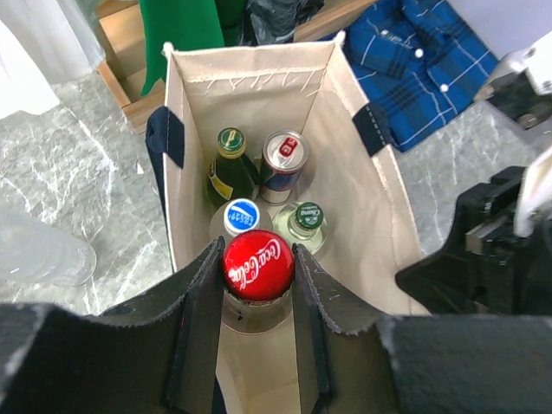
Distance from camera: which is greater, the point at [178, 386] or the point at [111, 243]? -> point at [111, 243]
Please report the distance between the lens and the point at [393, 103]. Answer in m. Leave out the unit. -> 0.536
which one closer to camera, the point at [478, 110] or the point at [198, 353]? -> point at [198, 353]
